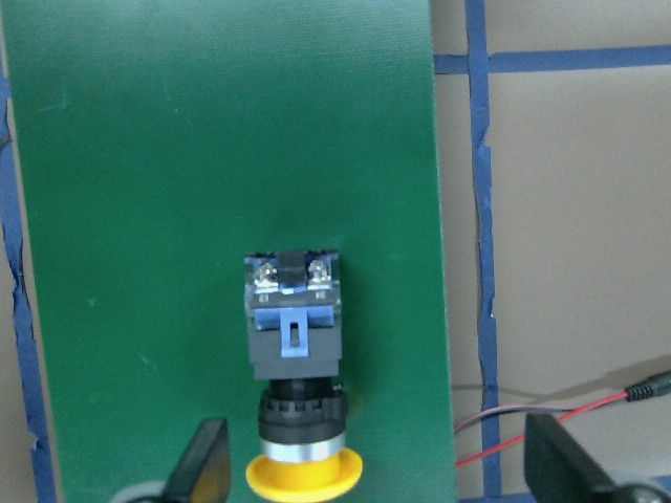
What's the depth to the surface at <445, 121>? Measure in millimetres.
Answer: Somewhere near 248 mm.
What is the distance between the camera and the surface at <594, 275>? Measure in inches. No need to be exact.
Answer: I'd estimate 10 in.
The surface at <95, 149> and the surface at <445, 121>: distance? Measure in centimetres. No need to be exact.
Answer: About 16 cm apart.
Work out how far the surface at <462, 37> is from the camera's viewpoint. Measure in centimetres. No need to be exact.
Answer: Roughly 24 cm from the viewpoint.
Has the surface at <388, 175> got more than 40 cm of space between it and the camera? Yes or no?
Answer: No.
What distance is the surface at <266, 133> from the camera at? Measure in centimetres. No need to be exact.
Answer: Estimated at 18 cm.
